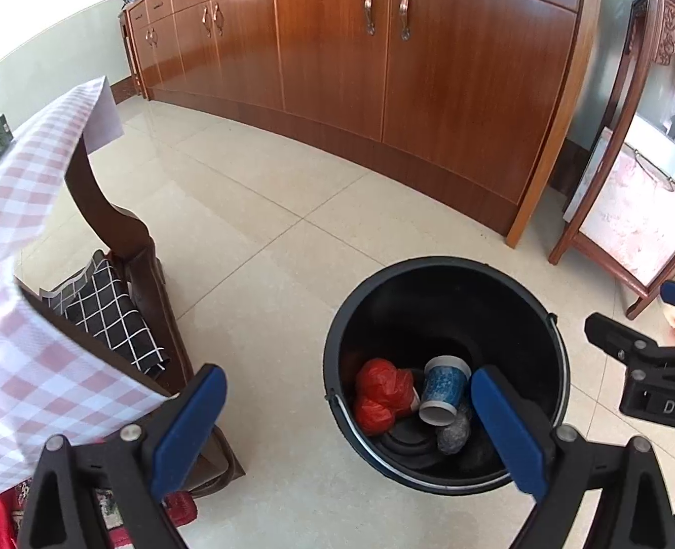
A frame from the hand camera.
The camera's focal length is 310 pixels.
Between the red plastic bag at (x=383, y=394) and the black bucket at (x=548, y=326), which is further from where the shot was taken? the red plastic bag
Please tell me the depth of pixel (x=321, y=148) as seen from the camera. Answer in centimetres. 93.7 centimetres
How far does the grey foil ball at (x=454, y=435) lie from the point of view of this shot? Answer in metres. 0.374 metres
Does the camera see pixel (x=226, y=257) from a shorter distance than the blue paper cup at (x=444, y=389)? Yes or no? no
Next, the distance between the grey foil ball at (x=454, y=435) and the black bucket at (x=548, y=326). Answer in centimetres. 21.1 centimetres
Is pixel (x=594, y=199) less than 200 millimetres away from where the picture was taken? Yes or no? no
